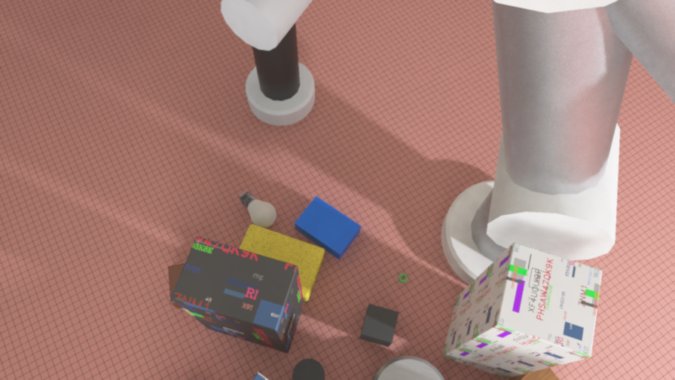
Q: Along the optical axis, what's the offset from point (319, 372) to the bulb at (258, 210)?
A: About 9.6 centimetres.
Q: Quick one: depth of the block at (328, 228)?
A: About 64.2 centimetres.
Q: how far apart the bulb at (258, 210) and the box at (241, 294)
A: About 19.0 centimetres.
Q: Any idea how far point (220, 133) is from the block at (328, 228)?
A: About 20.9 centimetres.
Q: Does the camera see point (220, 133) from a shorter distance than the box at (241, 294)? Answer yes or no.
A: No.
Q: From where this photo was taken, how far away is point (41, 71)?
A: About 75.5 centimetres.
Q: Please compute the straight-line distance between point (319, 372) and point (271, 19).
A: About 36.8 centimetres.
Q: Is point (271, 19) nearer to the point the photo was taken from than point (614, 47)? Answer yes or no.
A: No.
